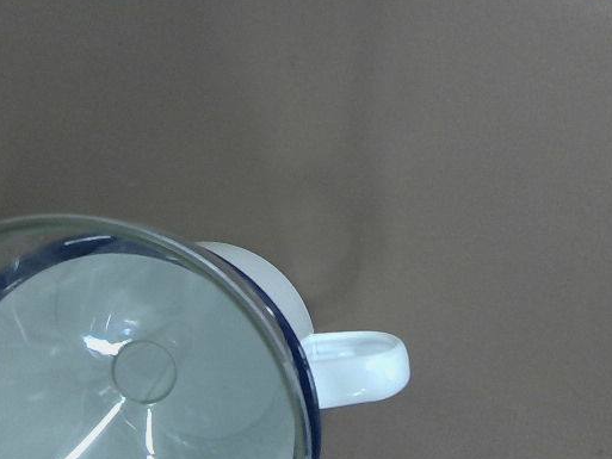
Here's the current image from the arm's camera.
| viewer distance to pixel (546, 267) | 24 cm |
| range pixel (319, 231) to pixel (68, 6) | 16 cm |
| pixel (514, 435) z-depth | 24 cm |
